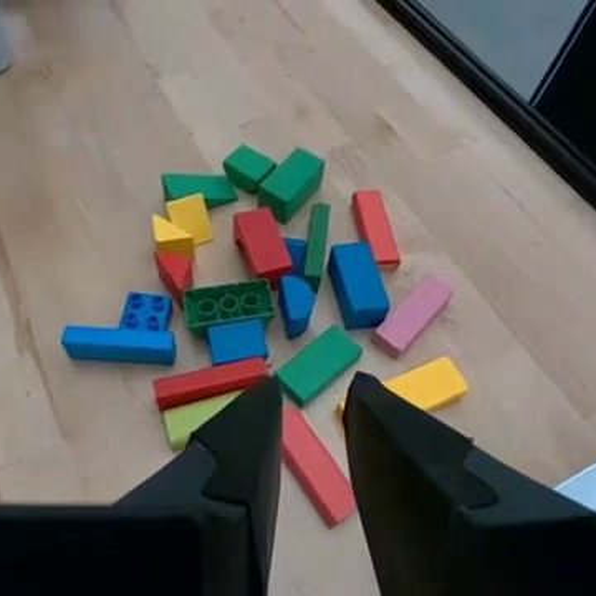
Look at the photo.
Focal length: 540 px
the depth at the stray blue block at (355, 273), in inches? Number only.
15.8

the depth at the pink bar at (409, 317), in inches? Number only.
15.8

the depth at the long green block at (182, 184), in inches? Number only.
18.0

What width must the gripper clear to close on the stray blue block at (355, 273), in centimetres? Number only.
3.6

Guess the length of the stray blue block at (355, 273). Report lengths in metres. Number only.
0.068

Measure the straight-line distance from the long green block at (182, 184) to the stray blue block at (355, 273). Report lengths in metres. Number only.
0.169

